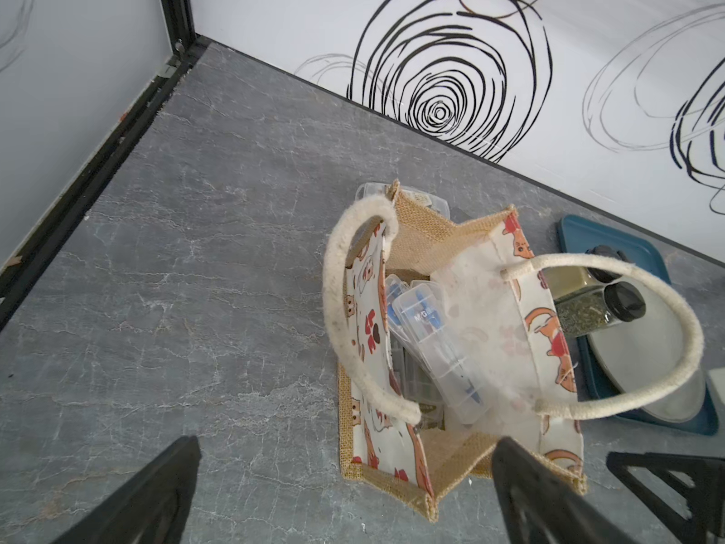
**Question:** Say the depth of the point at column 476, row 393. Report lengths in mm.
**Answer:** Approx. 292 millimeters

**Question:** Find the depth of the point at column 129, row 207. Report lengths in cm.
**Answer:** Approx. 32.3 centimeters

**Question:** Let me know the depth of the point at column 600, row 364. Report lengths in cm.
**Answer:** Approx. 42.2 centimeters

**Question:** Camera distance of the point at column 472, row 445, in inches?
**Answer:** Approx. 8.2 inches

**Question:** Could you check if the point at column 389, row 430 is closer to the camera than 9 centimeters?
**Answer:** Nope

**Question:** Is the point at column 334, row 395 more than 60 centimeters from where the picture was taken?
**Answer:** Nope

